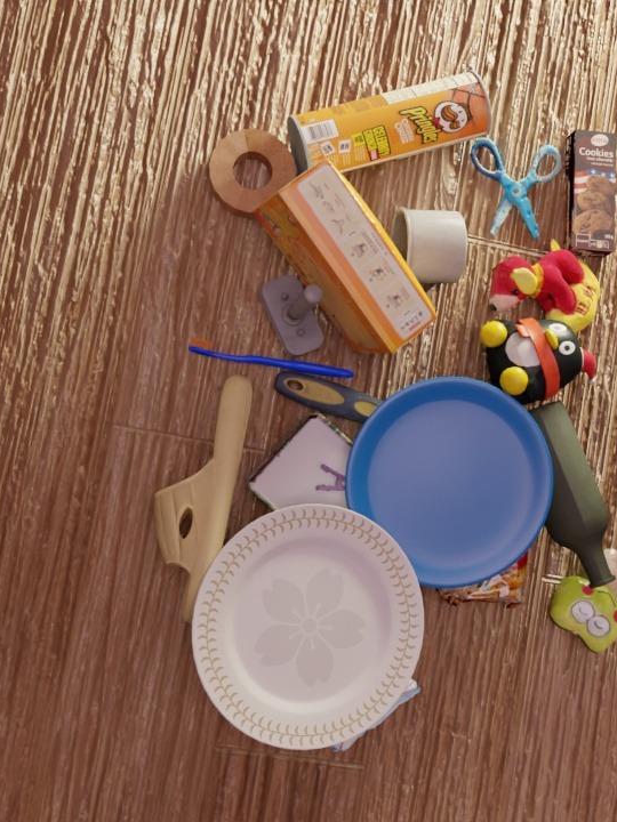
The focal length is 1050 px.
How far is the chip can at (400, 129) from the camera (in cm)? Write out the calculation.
Edge pixels: (290, 149), (488, 99)
Actual size parallel to the image plane ≈ 22.7 cm
Apparent size = √((488 - 290)² + (149 - 99)²) = 204 px
Distance = focal length × actual size / apparent size = 1050 × 22.7 / 204 = 116.8 cm
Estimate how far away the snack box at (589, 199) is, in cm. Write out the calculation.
Edge pixels: (591, 130), (591, 253)
Actual size parallel to the image plane ≈ 14.5 cm
Apparent size = 253 - 130 = 123 px
Distance = focal length × actual size / apparent size = 1050 × 14.5 / 123 = 123.8 cm
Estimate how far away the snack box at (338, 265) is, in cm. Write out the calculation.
Edge pixels: (290, 181), (408, 342)
Actual size parallel to the image plane ≈ 20.8 cm
Apparent size = √((408 - 290)² + (342 - 181)²) = 200 px
Distance = focal length × actual size / apparent size = 1050 × 20.8 / 200 = 109.2 cm
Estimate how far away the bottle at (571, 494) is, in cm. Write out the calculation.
Edge pixels: (566, 409), (591, 587)
Actual size parallel to the image plane ≈ 20.0 cm
Apparent size = √((591 - 566)² + (587 - 409)²) = 180 px
Distance = focal length × actual size / apparent size = 1050 × 20.0 / 180 = 116.7 cm
